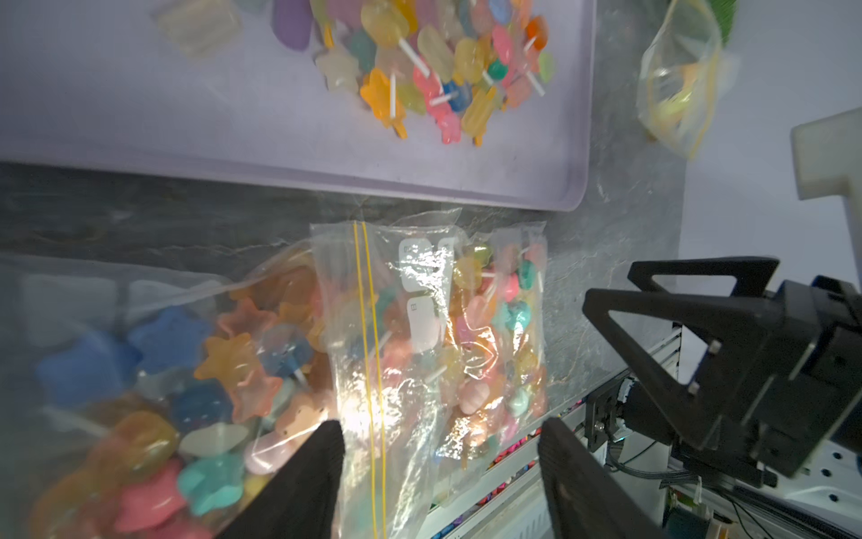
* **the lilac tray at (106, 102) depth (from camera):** 10 cm
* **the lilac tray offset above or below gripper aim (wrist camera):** 9 cm up
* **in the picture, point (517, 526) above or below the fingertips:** below
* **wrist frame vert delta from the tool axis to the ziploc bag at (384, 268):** 2 cm up
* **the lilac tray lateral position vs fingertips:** 11 cm to the left
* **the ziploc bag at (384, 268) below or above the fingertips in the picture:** above
